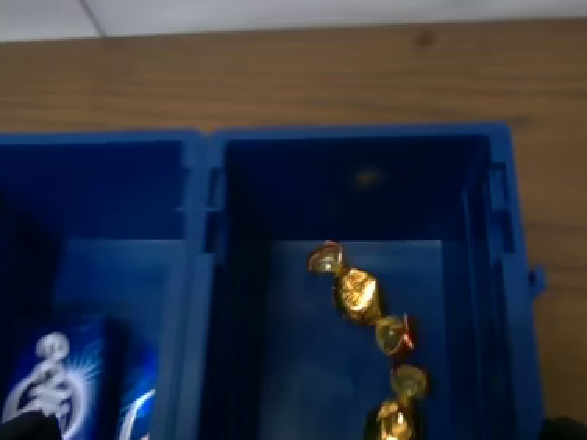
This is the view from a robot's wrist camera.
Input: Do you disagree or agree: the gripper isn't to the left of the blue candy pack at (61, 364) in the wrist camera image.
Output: agree
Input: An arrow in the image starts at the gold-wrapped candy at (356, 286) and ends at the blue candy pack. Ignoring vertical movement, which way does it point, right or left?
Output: left
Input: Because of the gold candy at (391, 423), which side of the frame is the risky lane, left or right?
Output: right
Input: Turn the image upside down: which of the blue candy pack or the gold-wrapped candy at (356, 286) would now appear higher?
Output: the blue candy pack
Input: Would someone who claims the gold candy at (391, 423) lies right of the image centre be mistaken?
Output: no
